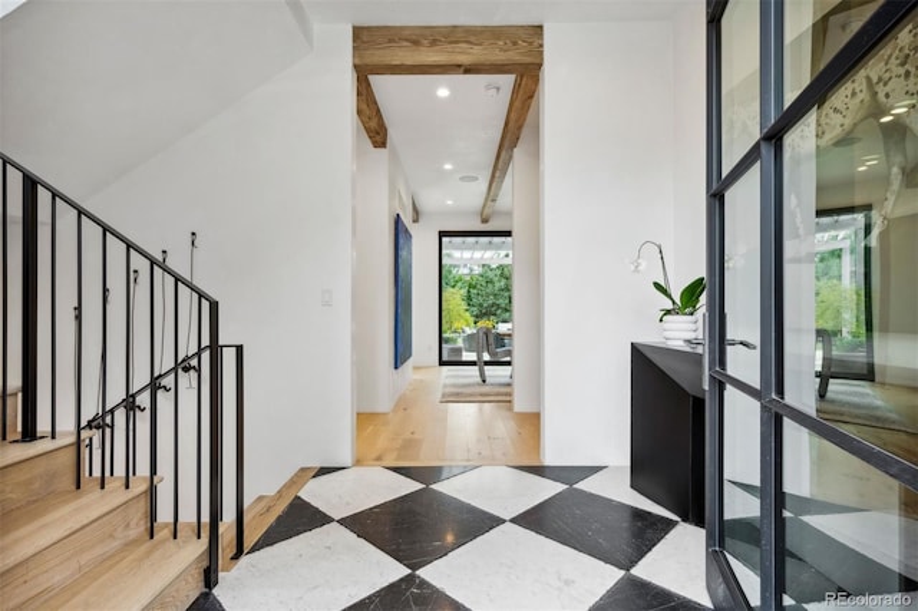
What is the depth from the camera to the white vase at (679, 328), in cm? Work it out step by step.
Edges: (661, 328), (698, 328)
Real size parallel to the image plane ≈ 17.5 cm
Size in the image = 698 − 661 = 37 px
Focal length ≈ 450 px
Depth = focal length × real size ÷ size in the image = 450 × 17.5 ÷ 37 = 212.8 cm
